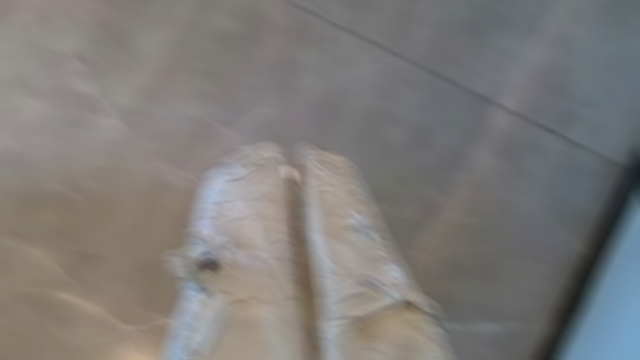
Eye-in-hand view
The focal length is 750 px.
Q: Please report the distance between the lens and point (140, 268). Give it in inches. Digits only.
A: 29.6
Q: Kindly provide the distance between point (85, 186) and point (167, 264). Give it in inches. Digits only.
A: 5.0
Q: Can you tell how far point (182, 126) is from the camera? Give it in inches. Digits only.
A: 32.7
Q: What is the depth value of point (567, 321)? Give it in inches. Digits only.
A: 29.5
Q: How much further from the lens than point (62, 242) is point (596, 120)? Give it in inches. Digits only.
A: 4.9
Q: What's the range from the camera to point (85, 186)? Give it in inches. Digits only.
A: 31.0
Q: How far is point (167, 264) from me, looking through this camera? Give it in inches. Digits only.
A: 30.0
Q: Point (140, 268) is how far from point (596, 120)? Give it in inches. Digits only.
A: 20.9
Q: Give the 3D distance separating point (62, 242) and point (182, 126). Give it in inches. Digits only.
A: 7.3
